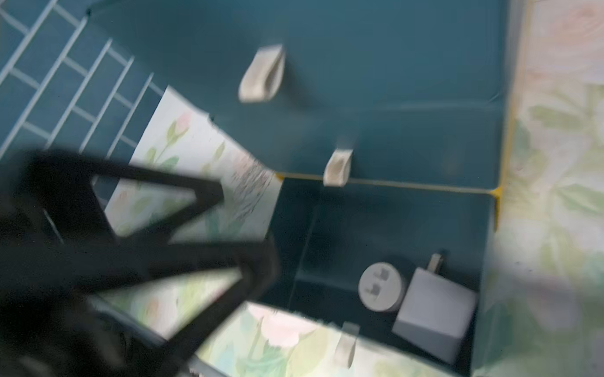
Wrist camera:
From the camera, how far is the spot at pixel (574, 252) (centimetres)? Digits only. 18.7
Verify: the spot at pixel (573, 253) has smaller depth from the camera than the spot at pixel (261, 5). No.
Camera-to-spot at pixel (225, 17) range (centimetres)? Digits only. 13.0
